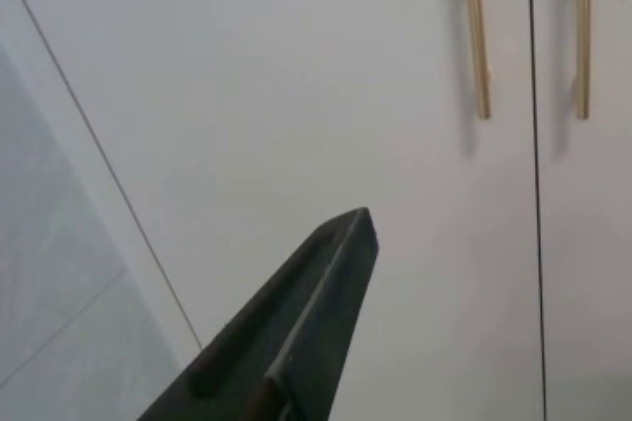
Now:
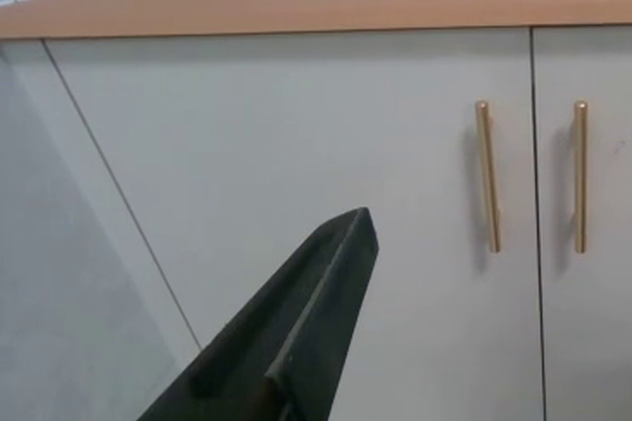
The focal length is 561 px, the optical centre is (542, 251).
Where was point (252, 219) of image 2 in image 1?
[210, 89]
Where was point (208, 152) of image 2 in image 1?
[156, 0]
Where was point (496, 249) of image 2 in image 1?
[485, 116]
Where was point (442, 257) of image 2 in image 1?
[426, 136]
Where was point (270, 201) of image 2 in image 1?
[229, 64]
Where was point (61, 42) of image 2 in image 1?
out of view
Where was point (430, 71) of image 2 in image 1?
out of view
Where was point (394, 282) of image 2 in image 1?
[372, 168]
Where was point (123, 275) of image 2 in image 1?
[67, 161]
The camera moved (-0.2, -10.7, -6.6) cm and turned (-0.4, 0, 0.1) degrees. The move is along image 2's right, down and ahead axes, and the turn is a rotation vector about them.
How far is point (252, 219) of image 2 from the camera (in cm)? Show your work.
Match in image 1: (210, 89)
Lens distortion: small
Corrected for the turn = (210, 89) rotated by (0.4, 0, -0.1) degrees = (209, 85)
Disparity in y = 85 - 219 = -134 px
Pixels from centre = 85 - 251 = -166 px
Depth = (focal length × move down - pixels from centre × move ahead) / disparity = (561 × (-10.7) - (-166) × (-6.6)) / (-134) = (-6002.7 - 1095.6) / (-134) = -7098.3 / (-134) = 53.0 cm
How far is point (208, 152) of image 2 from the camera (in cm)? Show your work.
Match in image 1: (156, 0)
Lens distortion: too large to triangulate
Depth ≈ 48.3 cm
